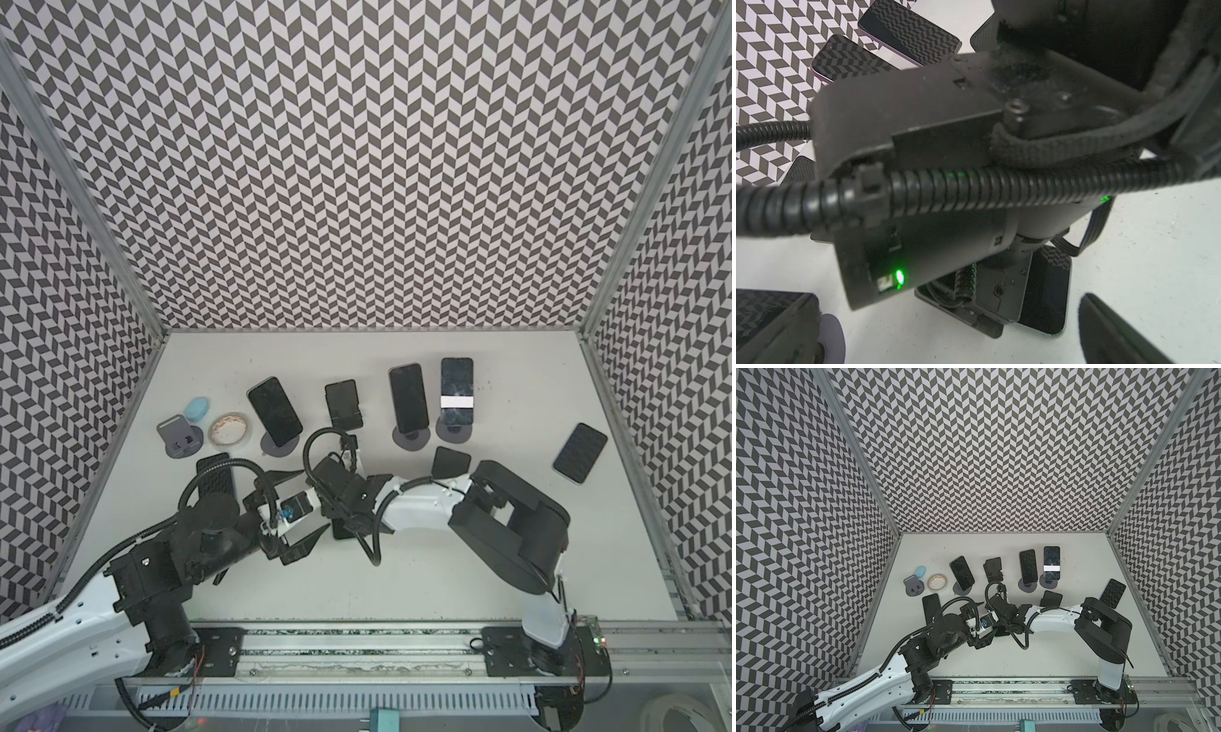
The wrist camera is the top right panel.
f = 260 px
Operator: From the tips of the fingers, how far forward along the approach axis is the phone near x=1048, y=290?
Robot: About 9.9cm along the axis.
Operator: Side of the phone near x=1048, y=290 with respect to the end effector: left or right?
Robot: right
